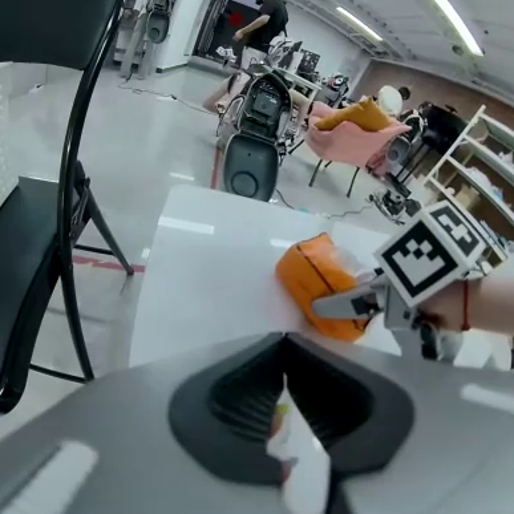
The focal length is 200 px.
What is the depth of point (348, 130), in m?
1.363
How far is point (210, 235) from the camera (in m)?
0.306
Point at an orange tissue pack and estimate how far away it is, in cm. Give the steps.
Pixel: (311, 270)
Opposite edges: (302, 309), (356, 268)
Span in pixels = √((356 - 302)² + (309 - 268)²) = 68 px
True span ≈ 9.5 cm
Distance = focal length · true span / span in pixels = 200 · 9.5 / 68 = 27.9 cm
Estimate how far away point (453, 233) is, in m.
0.141
